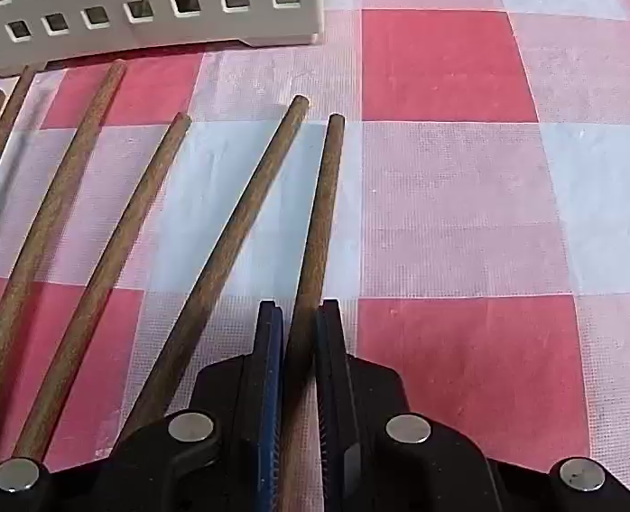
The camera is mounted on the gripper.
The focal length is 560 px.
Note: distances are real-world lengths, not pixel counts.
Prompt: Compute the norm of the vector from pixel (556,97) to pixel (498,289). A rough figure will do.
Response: 7 cm

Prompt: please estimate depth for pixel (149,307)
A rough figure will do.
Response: 14 cm

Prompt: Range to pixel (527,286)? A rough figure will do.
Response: 14 cm

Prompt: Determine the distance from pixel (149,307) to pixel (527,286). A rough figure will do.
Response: 10 cm

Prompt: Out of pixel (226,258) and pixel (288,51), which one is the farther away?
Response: pixel (288,51)

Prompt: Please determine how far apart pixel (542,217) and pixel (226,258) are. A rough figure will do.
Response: 9 cm

